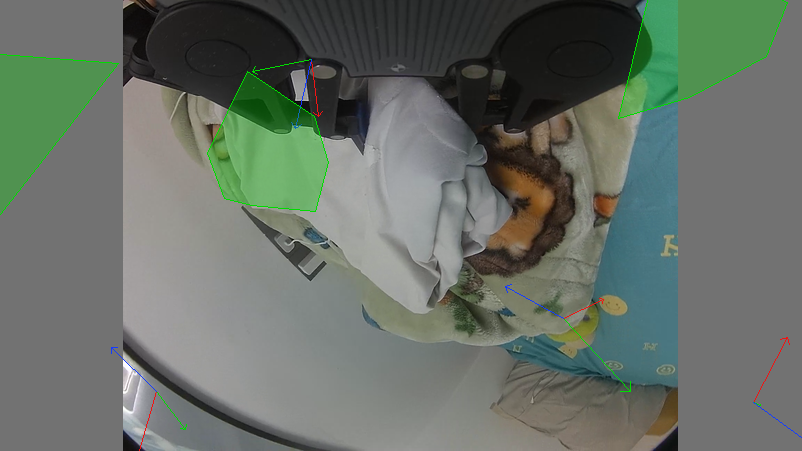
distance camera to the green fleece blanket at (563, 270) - 23 cm.
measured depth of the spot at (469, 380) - 102 cm.
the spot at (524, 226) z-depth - 20 cm.
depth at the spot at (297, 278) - 61 cm.
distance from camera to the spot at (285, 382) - 56 cm.
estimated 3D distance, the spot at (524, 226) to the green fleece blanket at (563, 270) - 9 cm.
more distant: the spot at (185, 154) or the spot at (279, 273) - The spot at (279, 273).
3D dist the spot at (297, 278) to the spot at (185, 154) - 41 cm.
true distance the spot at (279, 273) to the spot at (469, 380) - 103 cm.
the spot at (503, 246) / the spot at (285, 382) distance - 70 cm.
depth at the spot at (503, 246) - 21 cm.
